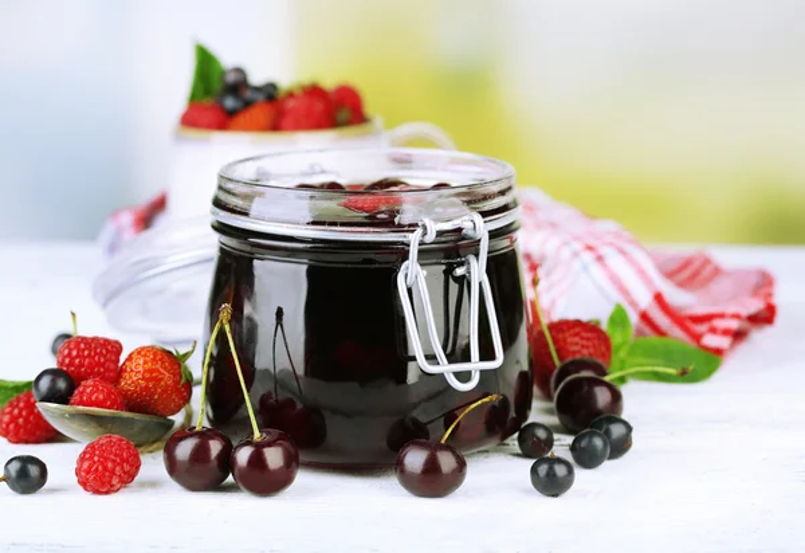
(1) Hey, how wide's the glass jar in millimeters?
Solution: 106 millimetres
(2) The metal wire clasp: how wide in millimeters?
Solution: 28 millimetres
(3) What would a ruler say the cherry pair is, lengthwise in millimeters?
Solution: 57 millimetres
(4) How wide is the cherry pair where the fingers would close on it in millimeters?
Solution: 39 millimetres
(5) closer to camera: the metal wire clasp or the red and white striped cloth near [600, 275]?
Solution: the metal wire clasp
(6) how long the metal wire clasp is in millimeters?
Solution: 53 millimetres
